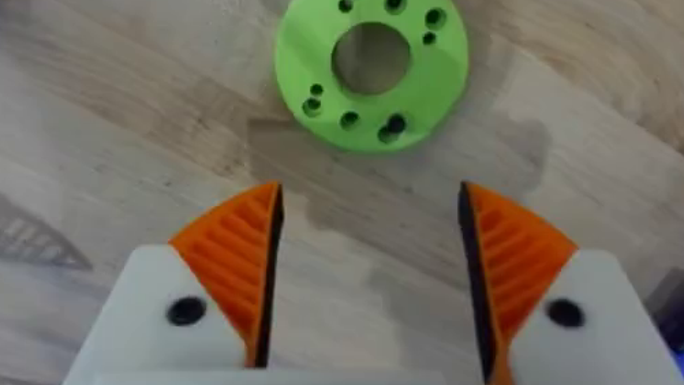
What's the camera's distance to the lime-green disc @ (372, 53) (mm)?
240 millimetres.

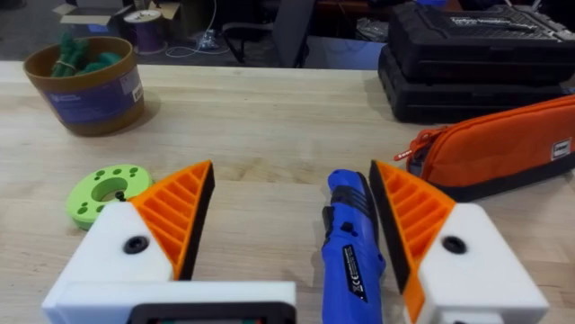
What's the camera's distance to point (364, 108) (mm)?
526 millimetres.

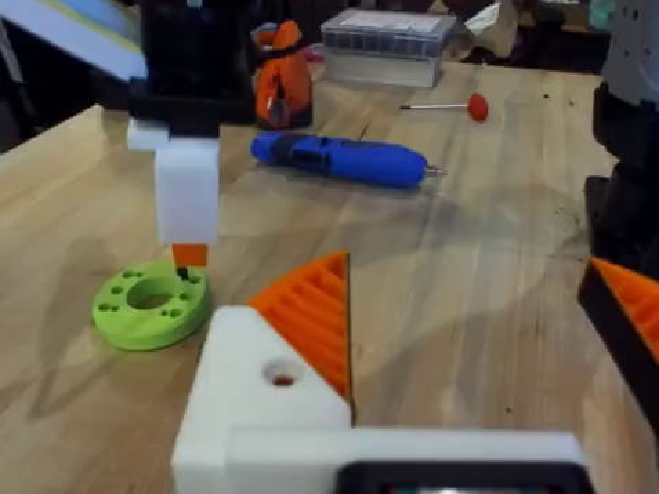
What's the camera's distance to the blue screwdriver @ (343, 157) (mm)?
550 millimetres.

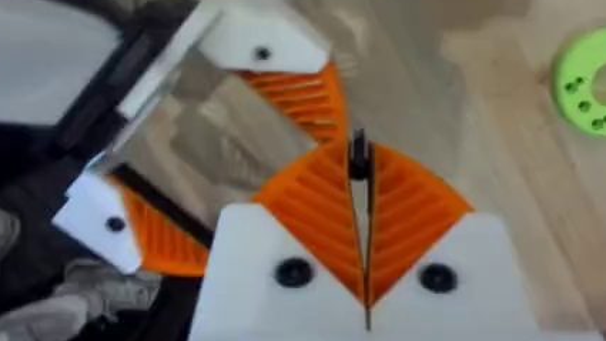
What's the camera's distance to point (37, 200) (mm)?
1481 millimetres.

